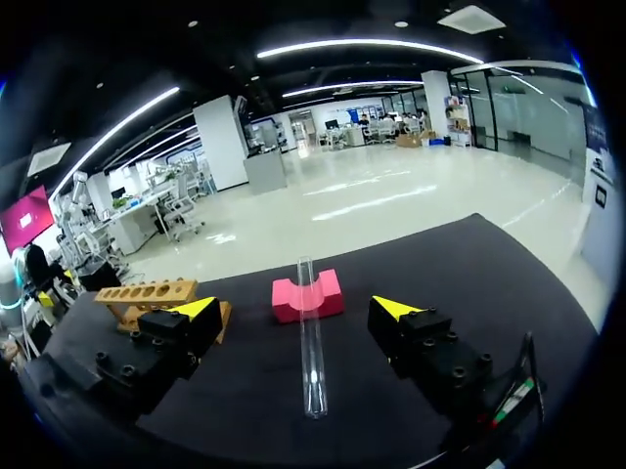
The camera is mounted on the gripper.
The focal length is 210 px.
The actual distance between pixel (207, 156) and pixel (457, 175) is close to 5.49 m.
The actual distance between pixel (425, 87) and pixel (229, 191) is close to 6.97 m.
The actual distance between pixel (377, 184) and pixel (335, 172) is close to 1.14 m.
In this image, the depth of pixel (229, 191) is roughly 4.81 m.
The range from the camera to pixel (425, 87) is 4.68 m.
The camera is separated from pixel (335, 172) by 4.04 m.
